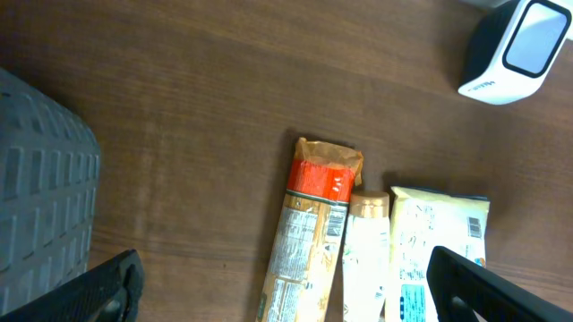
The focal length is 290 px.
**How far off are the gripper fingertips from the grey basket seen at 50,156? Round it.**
19 cm

